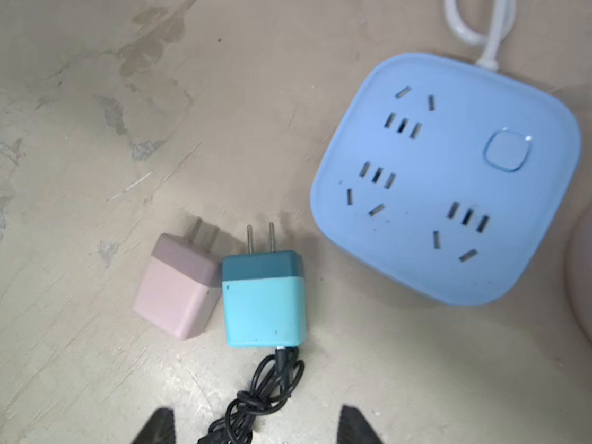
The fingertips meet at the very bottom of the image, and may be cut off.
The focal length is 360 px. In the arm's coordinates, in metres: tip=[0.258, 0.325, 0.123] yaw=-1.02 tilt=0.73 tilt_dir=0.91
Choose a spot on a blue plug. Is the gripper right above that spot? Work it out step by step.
Blue plug: at (263, 302)
Going straight down, the gripper lands at: (312, 369)
Offset right in the image ≈ -0.020 m
Offset up in the image ≈ 0.033 m
Image right, in the arm's axes = (cos(yaw), sin(yaw)) = (cos(-1.02), sin(-1.02)) = (0.523, -0.852)
Image up, in the arm's axes = (-sin(yaw), cos(yaw)) = (0.852, 0.523)
Move = offset right × image right + offset up × image up = -0.020 × (0.523, -0.852) + 0.033 × (0.852, 0.523) = (0.018, 0.034) m
Goal = tip + move = (0.258, 0.325) + (0.018, 0.034) = (0.276, 0.359) m
Length of the move = √(0.018² + 0.034²) = 0.038 m
Lined up (within 0.02 m)? 0.038 ≥ 0.02, so no
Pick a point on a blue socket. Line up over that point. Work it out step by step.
Blue socket: at (447, 180)
Going straight down, the gripper lands at: (312, 369)
Offset right in the image ≈ 0.068 m
Offset up in the image ≈ 0.082 m
Image right, in the arm's axes = (cos(yaw), sin(yaw)) = (cos(-1.02), sin(-1.02)) = (0.523, -0.852)
Image up, in the arm's axes = (-sin(yaw), cos(yaw)) = (0.852, 0.523)
Move = offset right × image right + offset up × image up = 0.068 × (0.523, -0.852) + 0.082 × (0.852, 0.523) = (0.105, -0.015) m
Goal = tip + move = (0.258, 0.325) + (0.105, -0.015) = (0.363, 0.310) m
Length of the move = √(0.105² + (-0.015)²) = 0.106 m
Lined up to begin with (within 0.02 m)? 0.106 ≥ 0.02, so no
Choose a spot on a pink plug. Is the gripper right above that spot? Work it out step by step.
Pink plug: at (178, 285)
Going straight down, the gripper lands at: (312, 369)
Offset right in the image ≈ -0.068 m
Offset up in the image ≈ 0.043 m
Image right, in the arm's axes = (cos(yaw), sin(yaw)) = (cos(-1.02), sin(-1.02)) = (0.523, -0.852)
Image up, in the arm's axes = (-sin(yaw), cos(yaw)) = (0.852, 0.523)
Move = offset right × image right + offset up × image up = -0.068 × (0.523, -0.852) + 0.043 × (0.852, 0.523) = (0.001, 0.080) m
Goal = tip + move = (0.258, 0.325) + (0.001, 0.080) = (0.259, 0.405) m
Length of the move = √(0.001² + 0.080²) = 0.080 m
Lined up (within 0.02 m)? 0.080 ≥ 0.02, so no
